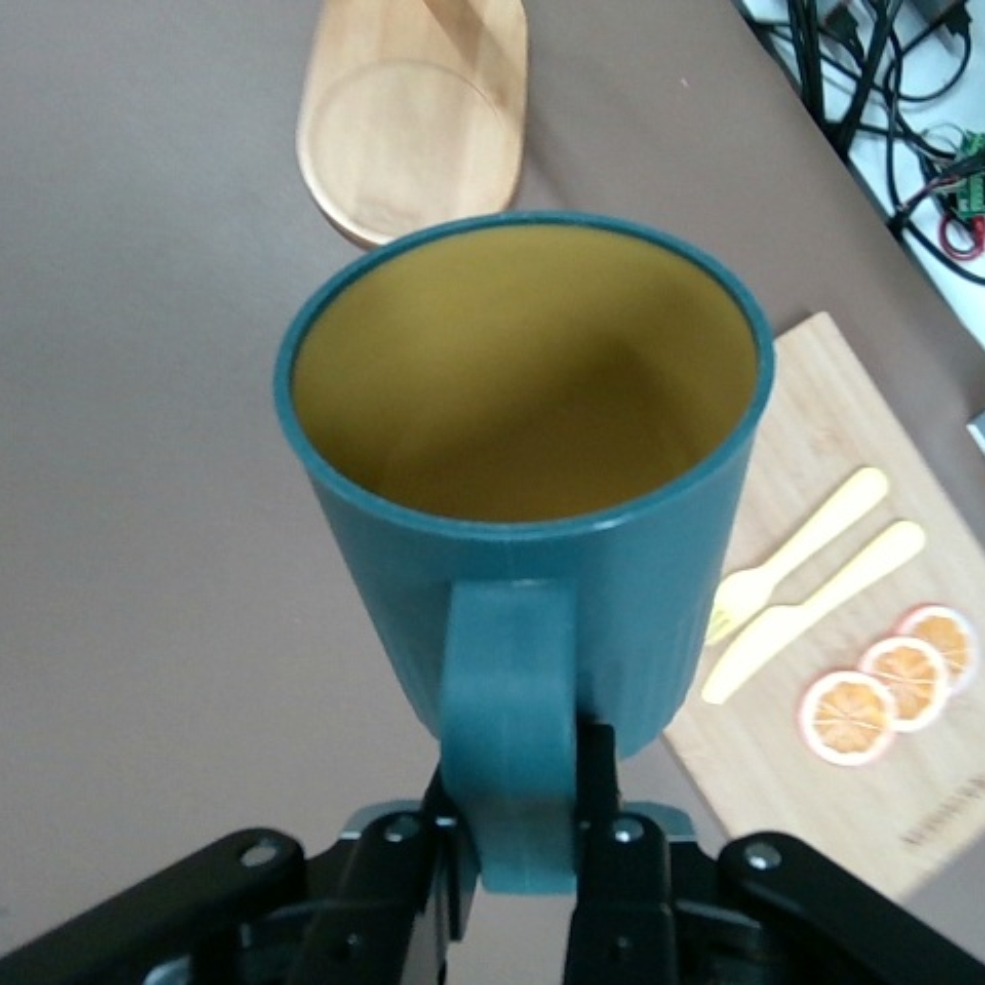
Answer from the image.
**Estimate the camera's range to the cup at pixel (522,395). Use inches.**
7.0 inches.

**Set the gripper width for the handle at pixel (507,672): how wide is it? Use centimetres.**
1.8 centimetres.

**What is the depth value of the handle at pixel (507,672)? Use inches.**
4.1 inches.

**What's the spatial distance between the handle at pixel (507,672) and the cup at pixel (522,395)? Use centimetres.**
8.5 centimetres.

